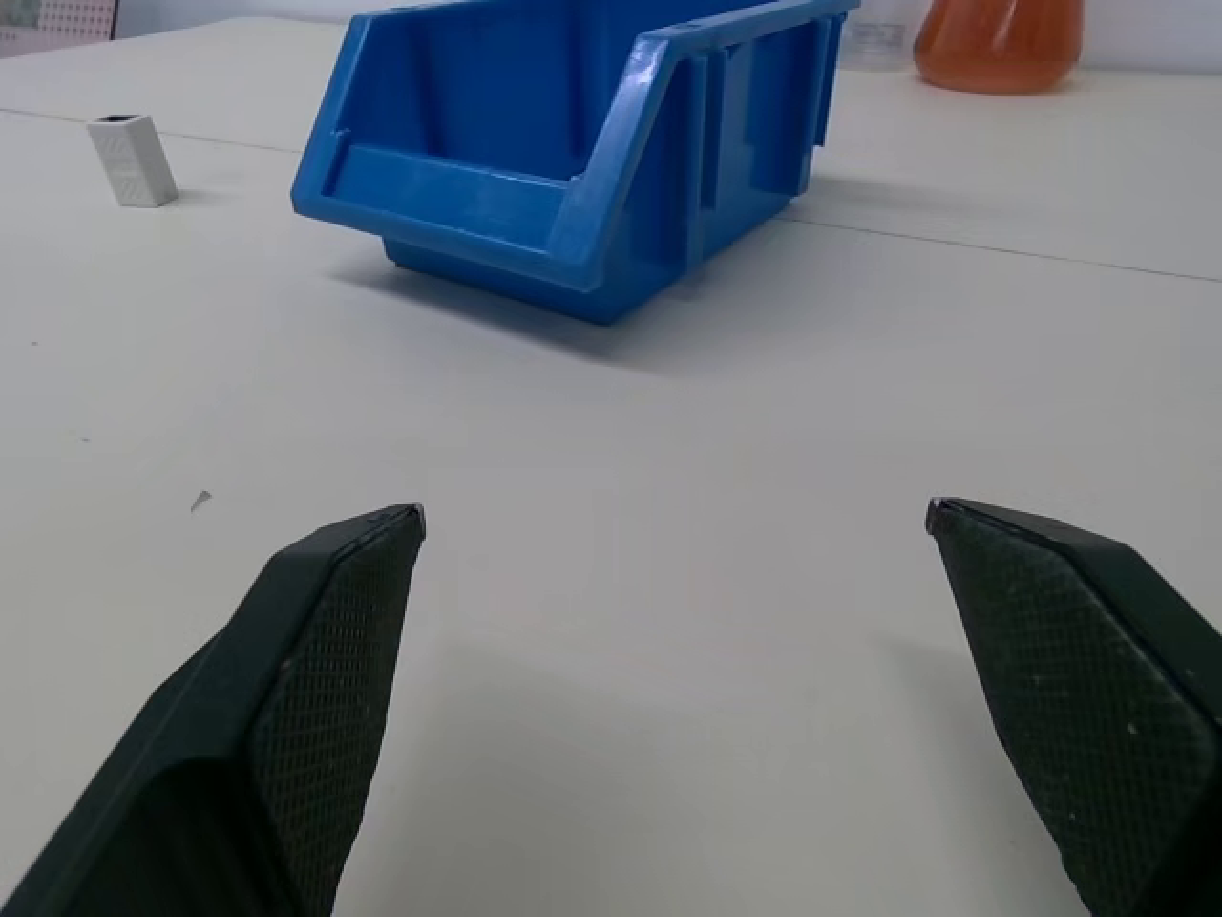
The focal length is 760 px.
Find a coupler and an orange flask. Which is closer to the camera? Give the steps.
Coupler: pixel (132, 159), depth ~ 31.7 cm
Orange flask: pixel (997, 39), depth ~ 46.4 cm
Compare the depths: 31.7 < 46.4
Answer: coupler
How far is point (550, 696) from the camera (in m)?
0.121
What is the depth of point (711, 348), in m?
0.222
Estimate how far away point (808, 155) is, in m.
0.292
